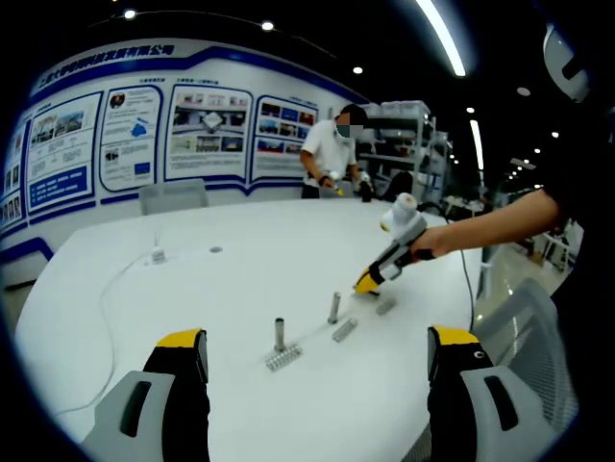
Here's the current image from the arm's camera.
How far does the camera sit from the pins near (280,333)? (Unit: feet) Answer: approximately 0.8 feet
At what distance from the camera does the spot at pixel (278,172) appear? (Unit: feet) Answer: approximately 8.1 feet
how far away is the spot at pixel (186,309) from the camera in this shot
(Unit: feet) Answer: approximately 1.0 feet
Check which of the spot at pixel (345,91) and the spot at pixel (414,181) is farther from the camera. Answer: the spot at pixel (345,91)
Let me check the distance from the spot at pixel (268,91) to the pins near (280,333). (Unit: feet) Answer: approximately 8.5 feet
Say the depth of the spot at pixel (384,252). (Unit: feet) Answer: approximately 1.3 feet
